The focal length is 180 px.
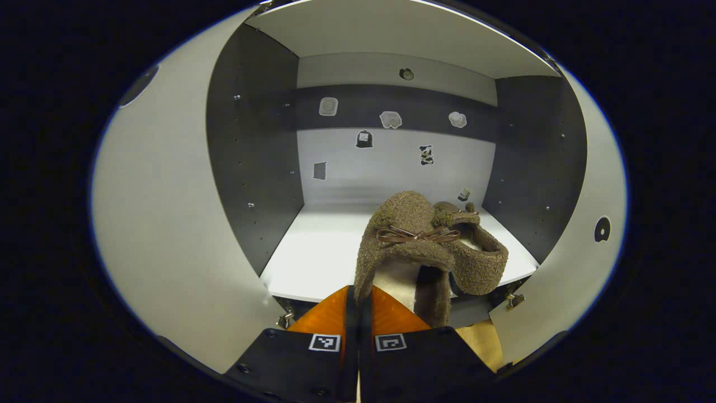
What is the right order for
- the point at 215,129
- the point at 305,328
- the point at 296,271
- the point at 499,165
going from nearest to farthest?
the point at 305,328 → the point at 215,129 → the point at 296,271 → the point at 499,165

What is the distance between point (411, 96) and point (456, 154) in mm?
185

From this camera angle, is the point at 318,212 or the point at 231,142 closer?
the point at 231,142

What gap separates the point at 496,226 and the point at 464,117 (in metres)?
0.30

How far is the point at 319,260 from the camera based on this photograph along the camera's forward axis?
251mm

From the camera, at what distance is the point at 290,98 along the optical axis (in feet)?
0.95

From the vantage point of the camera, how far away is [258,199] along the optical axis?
0.757ft

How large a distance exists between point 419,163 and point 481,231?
9.19 inches

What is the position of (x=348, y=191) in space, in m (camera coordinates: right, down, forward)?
(-0.021, -0.033, 0.432)

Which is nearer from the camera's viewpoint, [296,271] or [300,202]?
[296,271]

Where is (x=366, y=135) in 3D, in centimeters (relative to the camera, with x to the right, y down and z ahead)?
(2.2, -16.7, 36.2)

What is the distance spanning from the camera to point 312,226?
34.4 cm

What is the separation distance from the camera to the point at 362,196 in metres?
0.43

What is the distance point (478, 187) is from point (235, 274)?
1.789 feet

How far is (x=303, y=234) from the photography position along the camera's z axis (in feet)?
1.04

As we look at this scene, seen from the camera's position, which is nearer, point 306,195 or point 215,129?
point 215,129

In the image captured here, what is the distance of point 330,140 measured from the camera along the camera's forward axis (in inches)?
14.59

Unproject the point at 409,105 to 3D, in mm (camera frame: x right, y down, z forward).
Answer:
(114, -239, 318)

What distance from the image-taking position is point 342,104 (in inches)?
12.85

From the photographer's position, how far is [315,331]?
0.219ft

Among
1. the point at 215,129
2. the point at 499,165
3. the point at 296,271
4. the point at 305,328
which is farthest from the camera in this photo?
the point at 499,165

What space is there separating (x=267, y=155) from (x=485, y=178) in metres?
0.51

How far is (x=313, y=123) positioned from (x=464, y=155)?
1.198ft
